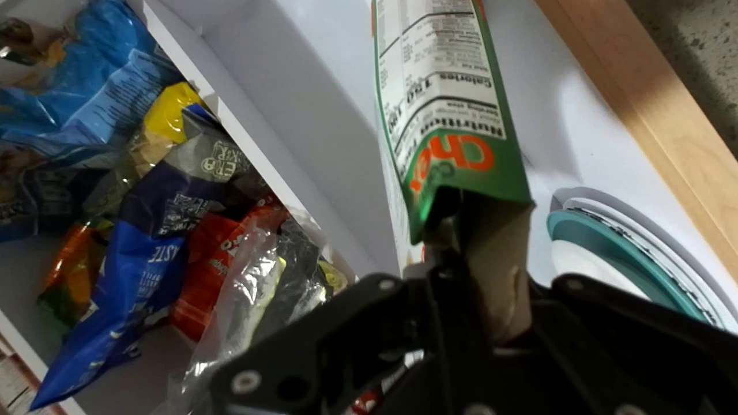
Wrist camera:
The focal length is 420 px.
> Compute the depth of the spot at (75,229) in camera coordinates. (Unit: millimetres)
462 millimeters
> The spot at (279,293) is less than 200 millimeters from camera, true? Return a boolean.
False
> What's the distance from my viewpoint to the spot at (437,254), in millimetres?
138 millimeters
